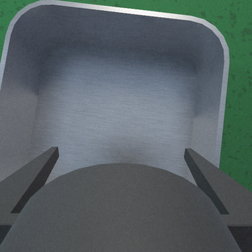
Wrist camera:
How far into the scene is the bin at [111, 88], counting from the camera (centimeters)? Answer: about 27.2 centimeters
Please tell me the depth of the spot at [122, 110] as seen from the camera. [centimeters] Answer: about 26.9 centimeters
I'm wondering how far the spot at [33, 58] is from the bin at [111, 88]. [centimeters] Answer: about 10.5 centimeters
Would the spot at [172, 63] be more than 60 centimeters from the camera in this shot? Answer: no
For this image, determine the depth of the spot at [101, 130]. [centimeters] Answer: about 26.7 centimeters
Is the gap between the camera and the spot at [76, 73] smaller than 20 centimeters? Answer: no
